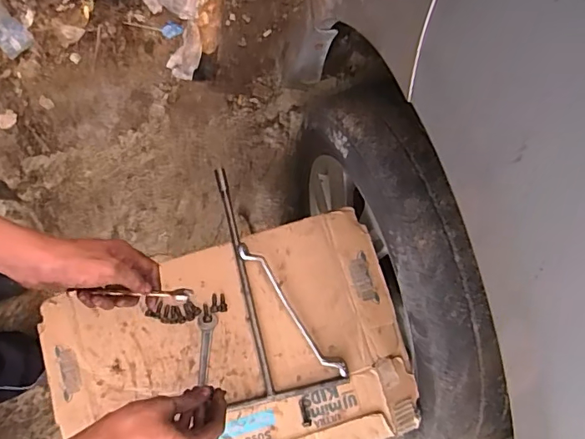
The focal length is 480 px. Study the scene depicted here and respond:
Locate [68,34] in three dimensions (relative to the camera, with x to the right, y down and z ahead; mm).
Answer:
(-523, -431, 1096)

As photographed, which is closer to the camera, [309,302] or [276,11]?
[309,302]

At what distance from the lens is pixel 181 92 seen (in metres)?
1.109

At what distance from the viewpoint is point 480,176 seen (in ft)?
2.586

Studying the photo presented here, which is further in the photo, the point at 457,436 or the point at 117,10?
the point at 117,10

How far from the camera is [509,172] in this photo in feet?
2.513

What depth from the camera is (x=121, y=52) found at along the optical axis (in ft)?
3.638

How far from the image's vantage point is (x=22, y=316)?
1.040 m

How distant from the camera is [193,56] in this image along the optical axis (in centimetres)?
111.9

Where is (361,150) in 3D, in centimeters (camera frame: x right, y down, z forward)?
(8.5, -8.5, 60.7)

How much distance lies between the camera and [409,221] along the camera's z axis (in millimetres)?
549

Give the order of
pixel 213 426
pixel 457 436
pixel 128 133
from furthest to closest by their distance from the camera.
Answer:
1. pixel 128 133
2. pixel 457 436
3. pixel 213 426

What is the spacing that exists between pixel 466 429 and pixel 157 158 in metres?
0.807

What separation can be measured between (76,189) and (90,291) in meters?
0.660

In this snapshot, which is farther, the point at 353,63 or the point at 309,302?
the point at 353,63

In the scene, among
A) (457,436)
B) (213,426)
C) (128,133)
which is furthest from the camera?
(128,133)

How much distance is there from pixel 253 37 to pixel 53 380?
84.8cm

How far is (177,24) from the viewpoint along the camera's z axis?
111.9 centimetres

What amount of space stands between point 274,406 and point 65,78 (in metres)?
0.898

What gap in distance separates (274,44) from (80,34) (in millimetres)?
455

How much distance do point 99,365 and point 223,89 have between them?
71.4 centimetres

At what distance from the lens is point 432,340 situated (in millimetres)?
556

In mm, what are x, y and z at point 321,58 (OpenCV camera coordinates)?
(44, -247, 743)
